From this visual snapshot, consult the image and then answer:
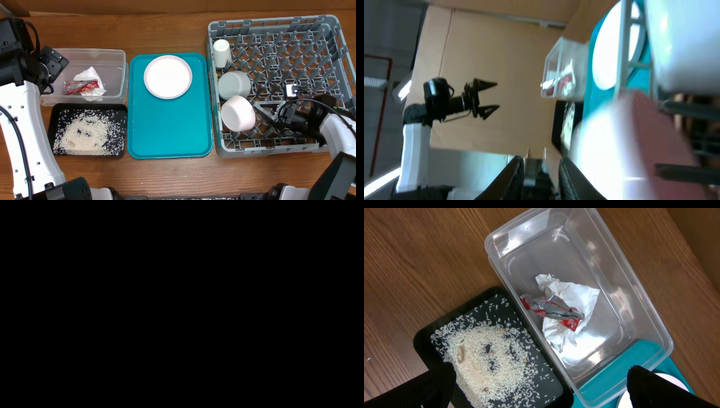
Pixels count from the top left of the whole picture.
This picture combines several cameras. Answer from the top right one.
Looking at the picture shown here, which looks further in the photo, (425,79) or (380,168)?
(380,168)

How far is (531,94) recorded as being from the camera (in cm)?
116.3

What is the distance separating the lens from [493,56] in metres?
1.14

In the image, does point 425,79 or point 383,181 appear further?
point 383,181

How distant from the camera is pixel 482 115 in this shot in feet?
2.09

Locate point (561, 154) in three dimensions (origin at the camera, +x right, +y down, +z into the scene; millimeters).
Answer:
(84, 224, 728)

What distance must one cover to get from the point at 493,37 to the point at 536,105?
0.51 metres

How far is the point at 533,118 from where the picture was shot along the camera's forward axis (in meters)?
1.16

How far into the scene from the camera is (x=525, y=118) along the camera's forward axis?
1.16 metres

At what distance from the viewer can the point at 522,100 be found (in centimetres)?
115.5

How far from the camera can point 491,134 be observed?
1.13m

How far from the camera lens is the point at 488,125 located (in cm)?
112.7

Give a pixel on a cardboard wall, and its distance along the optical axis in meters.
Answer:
(503, 44), 1.146 meters

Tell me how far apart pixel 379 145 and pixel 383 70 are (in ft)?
4.13

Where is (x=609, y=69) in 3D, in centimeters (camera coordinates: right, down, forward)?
(16.1, -7.0, 42.3)

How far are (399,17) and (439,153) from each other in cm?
248.3

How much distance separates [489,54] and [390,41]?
9.911 feet

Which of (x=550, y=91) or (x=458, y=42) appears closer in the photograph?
(x=550, y=91)
